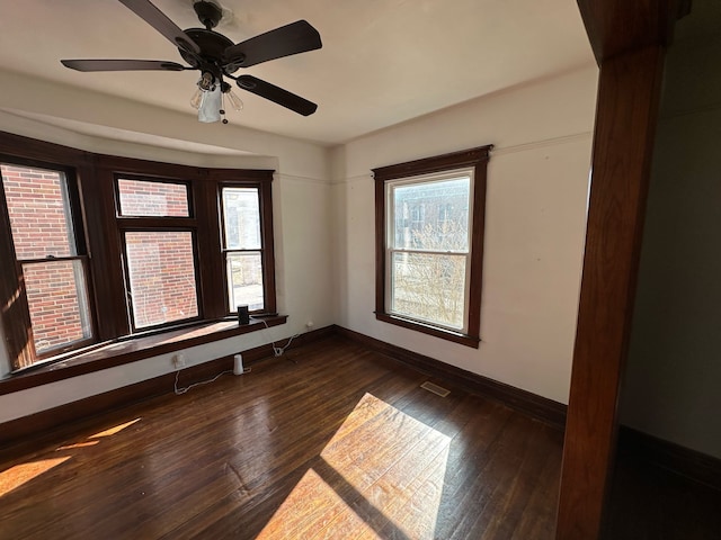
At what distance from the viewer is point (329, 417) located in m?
2.29

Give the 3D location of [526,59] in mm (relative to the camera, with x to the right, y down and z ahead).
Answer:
(1041, -1323, 1775)

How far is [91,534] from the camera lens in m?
1.41

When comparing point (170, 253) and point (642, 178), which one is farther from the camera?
point (170, 253)

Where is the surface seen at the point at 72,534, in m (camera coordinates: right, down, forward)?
(-1.44, 1.33, 1.42)

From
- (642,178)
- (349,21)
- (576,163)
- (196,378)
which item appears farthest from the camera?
(196,378)

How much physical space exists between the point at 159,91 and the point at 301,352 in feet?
9.30

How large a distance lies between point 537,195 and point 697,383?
4.87ft

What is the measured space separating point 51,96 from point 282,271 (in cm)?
226

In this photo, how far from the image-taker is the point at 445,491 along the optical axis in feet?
5.41

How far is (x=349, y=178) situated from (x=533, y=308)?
8.01 ft

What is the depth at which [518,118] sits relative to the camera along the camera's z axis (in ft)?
7.15

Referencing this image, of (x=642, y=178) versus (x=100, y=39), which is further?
(x=100, y=39)

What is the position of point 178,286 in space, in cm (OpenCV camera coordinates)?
(-194, 17, 303)

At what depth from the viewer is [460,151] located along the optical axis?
2.50 metres

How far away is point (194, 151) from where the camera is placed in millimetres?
2965

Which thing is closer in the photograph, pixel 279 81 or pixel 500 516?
pixel 500 516

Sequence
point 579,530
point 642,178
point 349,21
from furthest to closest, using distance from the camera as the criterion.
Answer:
1. point 349,21
2. point 579,530
3. point 642,178

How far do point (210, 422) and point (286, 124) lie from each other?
9.11ft

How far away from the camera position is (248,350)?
322 cm

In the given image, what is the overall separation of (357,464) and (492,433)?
103 cm

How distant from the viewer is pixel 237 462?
185 cm

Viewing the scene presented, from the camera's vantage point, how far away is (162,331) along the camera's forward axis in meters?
2.91
